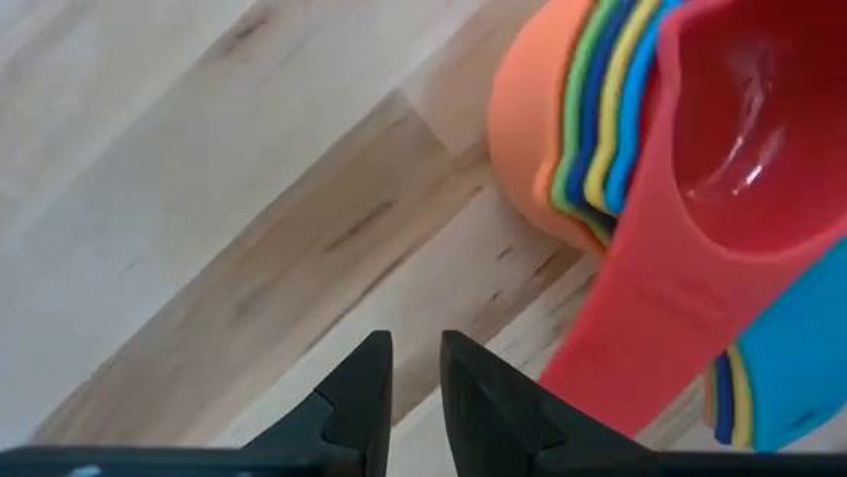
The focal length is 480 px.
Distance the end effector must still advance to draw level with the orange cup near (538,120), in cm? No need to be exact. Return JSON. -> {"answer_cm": 2}
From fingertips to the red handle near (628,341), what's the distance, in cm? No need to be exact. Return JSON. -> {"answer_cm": 5}
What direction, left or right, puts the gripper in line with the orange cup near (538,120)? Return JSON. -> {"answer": "right"}
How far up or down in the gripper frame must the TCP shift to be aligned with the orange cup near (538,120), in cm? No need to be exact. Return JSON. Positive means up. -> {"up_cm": 5}
